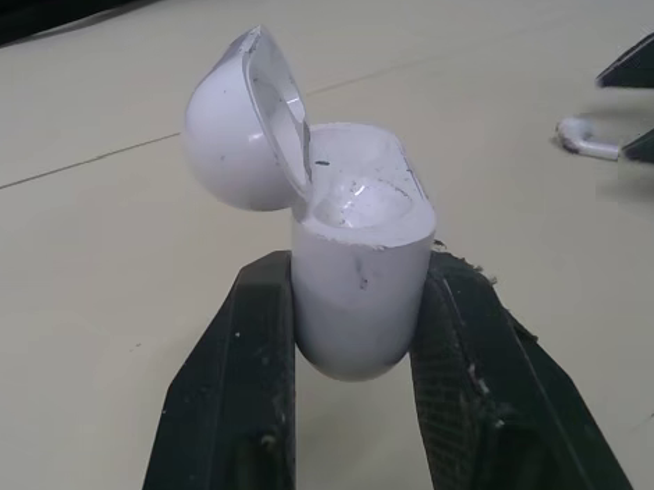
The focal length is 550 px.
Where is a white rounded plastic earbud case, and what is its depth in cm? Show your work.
Location: (344, 178)
Edge pixels: (230, 46), (409, 344)
Span in pixels = √((409 − 230)² + (344 − 46)²) = 348 px
Real span ≈ 5.0 cm
Depth = focal length × real span ÷ span in pixels = 550 × 5.0 ÷ 348 = 7.9 cm
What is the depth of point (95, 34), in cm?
43.1
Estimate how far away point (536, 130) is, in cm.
27.3
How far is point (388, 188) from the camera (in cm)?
8.4
